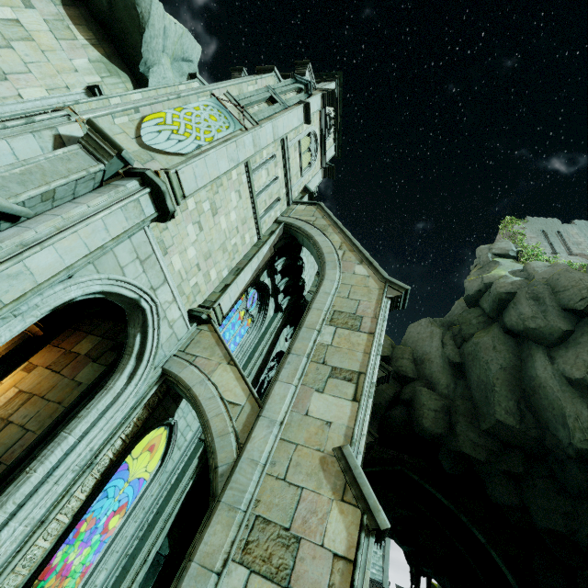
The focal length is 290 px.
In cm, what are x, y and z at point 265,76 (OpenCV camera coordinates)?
(-123, -926, 1252)

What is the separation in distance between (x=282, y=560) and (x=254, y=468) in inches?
56.0

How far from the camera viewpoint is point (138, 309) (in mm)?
6988

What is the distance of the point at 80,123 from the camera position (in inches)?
238

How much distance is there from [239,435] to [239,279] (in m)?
5.70

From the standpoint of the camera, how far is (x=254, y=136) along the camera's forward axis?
10.0 meters

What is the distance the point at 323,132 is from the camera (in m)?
18.0

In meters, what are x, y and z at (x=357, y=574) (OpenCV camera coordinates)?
(0.94, 4.14, 4.34)

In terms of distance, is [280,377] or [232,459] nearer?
[232,459]

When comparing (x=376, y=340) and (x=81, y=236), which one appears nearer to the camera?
(x=81, y=236)

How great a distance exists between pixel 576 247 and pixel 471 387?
1417 centimetres

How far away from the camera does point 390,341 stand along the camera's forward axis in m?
20.4

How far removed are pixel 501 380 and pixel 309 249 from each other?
11.0 m

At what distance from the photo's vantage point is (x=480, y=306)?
1752 cm

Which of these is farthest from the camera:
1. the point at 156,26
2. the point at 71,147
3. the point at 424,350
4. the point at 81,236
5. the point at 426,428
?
the point at 424,350

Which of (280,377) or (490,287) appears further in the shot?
(490,287)

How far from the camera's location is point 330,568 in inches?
175

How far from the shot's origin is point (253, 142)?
9961 millimetres

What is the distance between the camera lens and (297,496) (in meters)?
5.21

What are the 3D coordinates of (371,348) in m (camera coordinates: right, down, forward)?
(1.98, 1.39, 7.50)

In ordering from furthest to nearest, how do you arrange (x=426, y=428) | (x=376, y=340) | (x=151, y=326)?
(x=426, y=428), (x=376, y=340), (x=151, y=326)

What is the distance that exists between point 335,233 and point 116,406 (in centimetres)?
962

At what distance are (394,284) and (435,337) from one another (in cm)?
1206
